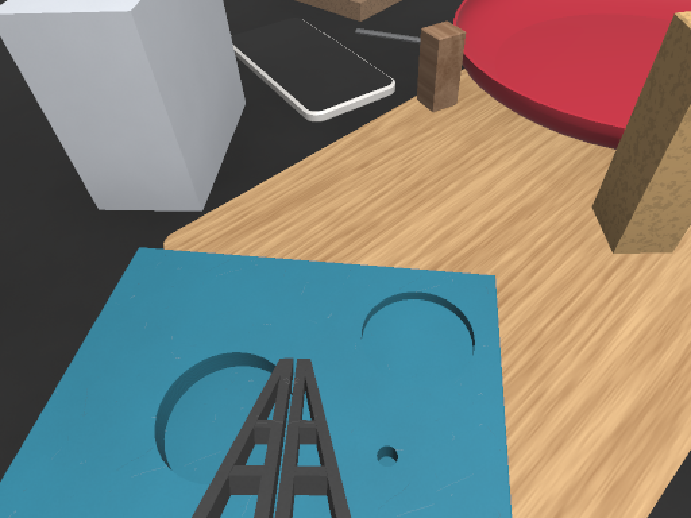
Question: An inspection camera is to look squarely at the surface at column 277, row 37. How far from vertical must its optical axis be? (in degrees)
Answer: around 0°

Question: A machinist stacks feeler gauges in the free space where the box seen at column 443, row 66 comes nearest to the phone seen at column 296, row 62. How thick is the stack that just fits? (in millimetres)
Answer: around 19 mm

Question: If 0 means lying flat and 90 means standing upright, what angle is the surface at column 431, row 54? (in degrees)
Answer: around 89°

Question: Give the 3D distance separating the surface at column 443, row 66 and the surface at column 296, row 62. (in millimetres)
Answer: around 123 mm

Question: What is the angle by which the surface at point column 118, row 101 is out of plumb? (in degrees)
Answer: around 0°

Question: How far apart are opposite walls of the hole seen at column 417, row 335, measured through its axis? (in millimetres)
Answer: around 44 mm

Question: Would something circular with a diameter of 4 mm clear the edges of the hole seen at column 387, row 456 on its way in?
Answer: yes

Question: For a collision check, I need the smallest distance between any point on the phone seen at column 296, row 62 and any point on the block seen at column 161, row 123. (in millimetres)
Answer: around 24 mm

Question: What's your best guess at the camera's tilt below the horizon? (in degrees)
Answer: around 48°

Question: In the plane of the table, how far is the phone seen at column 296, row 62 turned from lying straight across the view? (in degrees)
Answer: around 58°

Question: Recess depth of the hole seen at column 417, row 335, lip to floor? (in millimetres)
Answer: around 5 mm

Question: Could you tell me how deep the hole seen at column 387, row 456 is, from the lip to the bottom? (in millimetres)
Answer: around 10 mm

